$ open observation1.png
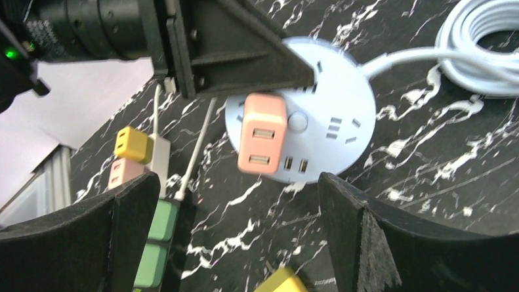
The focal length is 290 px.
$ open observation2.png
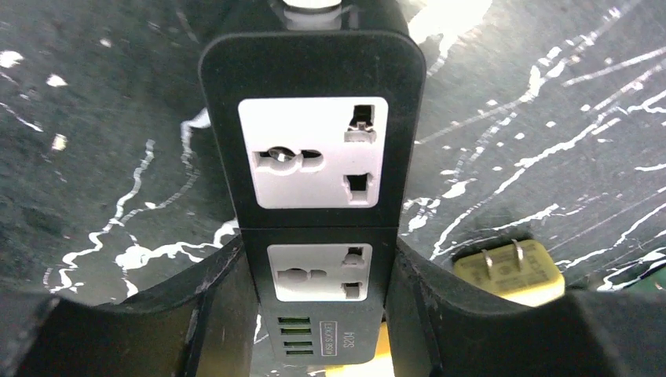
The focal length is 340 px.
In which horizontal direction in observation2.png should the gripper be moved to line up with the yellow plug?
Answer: right
